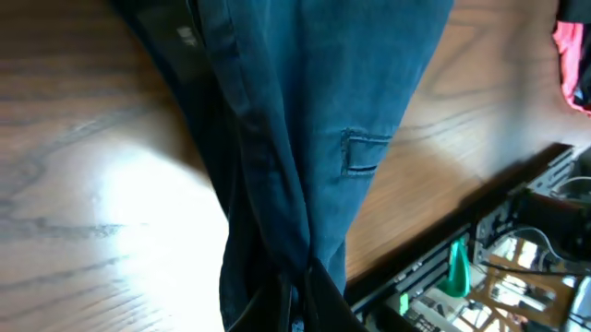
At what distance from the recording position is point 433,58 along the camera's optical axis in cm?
26.5

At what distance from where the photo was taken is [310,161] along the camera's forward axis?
4.81 inches

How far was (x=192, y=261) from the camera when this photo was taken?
19.0 centimetres

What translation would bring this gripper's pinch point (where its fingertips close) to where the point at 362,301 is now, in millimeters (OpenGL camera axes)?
(59, -88, -175)

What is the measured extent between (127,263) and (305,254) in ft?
0.411

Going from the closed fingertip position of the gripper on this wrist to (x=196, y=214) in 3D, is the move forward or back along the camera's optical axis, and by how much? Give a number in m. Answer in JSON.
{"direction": "forward", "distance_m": 0.088}

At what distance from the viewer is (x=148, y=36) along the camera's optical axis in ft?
0.466

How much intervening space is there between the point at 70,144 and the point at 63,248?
0.176 ft

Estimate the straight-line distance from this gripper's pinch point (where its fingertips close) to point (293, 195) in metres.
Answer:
0.025

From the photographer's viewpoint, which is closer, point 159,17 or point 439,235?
point 159,17

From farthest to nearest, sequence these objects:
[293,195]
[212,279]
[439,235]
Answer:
[439,235]
[212,279]
[293,195]

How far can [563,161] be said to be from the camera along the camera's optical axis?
478 mm

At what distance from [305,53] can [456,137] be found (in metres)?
0.251

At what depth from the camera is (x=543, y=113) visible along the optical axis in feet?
1.412

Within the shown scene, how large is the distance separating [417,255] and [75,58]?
323mm

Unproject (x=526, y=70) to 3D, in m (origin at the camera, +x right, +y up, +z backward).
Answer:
(0.284, 0.120, -0.369)

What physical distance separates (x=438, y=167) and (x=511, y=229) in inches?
7.17

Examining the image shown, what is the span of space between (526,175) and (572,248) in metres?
0.116

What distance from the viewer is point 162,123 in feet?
0.521

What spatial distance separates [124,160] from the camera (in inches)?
6.04

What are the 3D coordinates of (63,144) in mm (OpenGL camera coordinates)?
(-109, 10, -138)

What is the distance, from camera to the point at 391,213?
29.4 centimetres

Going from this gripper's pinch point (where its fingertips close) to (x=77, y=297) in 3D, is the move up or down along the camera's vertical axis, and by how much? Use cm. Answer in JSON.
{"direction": "down", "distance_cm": 3.6}

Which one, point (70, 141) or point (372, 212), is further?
point (372, 212)

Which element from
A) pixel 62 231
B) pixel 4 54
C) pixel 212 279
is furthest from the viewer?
pixel 212 279

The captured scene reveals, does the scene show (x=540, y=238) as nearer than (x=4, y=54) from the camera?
No

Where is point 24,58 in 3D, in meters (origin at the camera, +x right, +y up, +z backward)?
(-0.114, 0.045, -0.123)
